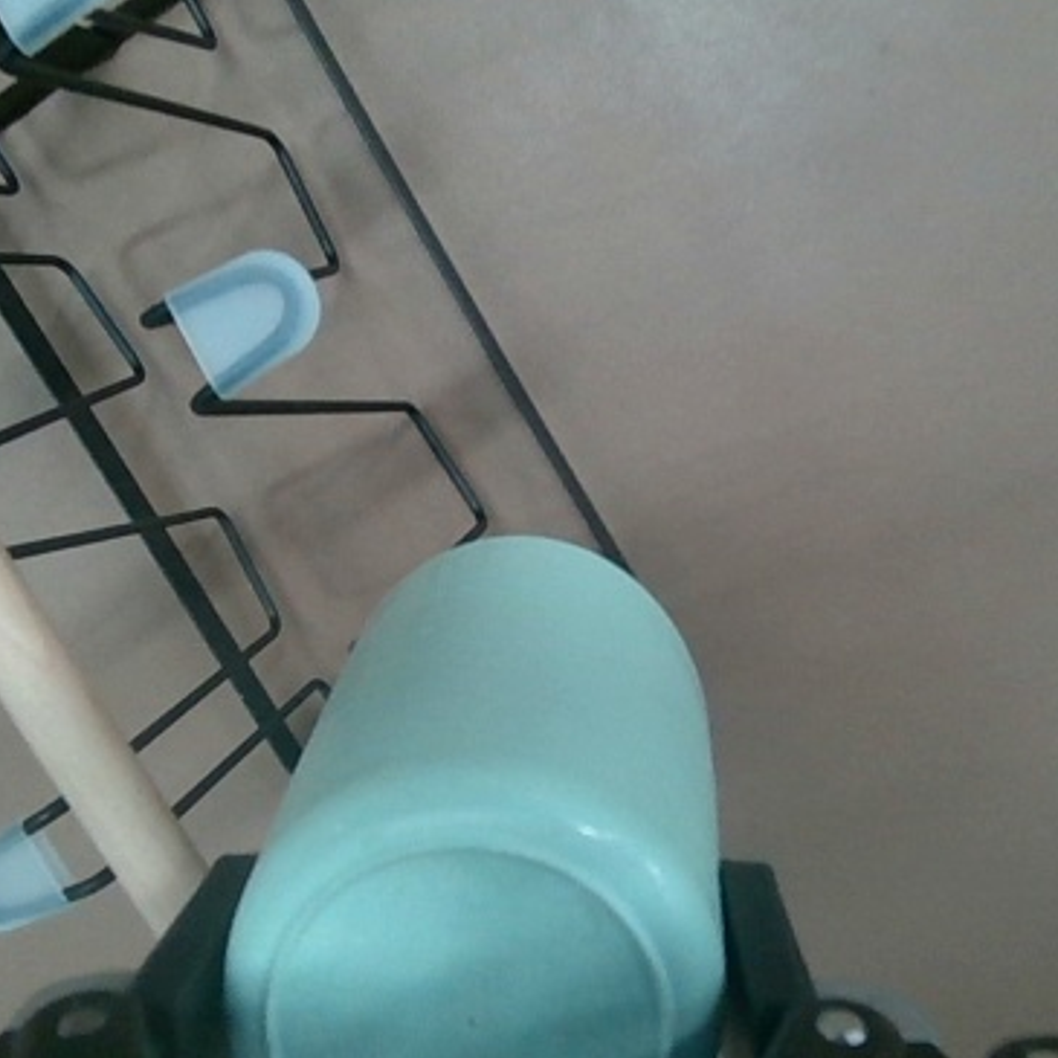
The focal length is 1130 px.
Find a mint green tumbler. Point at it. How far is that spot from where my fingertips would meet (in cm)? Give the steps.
Where the fingertips would meet: pixel (501, 914), depth ≈ 16.4 cm
Mint green tumbler: pixel (473, 952), depth ≈ 11.5 cm
Ahead = object depth - fingertip depth = 11.5 - 16.4 = -4.9 cm
Right of the fingertips ≈ 0.0 cm
Down from the fingertips ≈ -1.4 cm
Straight-line distance = sqrt(ahead^2 + right^2 + down^2) = sqrt((-4.9)^2 + 0.0^2 + (-1.4)^2) = 5.1 cm
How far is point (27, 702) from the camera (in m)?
0.183
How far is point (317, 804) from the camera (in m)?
0.121
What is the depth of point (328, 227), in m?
0.337
